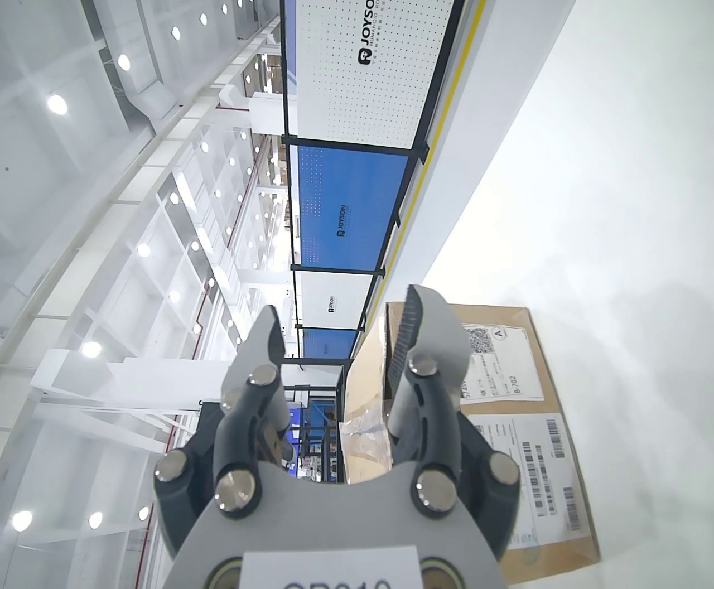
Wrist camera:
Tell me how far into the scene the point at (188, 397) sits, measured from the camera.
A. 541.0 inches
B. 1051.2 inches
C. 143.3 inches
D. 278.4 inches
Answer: C
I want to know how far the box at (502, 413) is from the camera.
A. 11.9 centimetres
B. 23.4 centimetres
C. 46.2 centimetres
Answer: B
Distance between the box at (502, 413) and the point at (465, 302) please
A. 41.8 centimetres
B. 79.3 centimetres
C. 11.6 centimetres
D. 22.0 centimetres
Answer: D
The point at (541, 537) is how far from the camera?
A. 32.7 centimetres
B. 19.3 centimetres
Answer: B
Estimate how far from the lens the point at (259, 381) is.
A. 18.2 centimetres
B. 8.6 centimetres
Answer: B
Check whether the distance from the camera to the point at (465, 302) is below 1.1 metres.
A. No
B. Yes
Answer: B
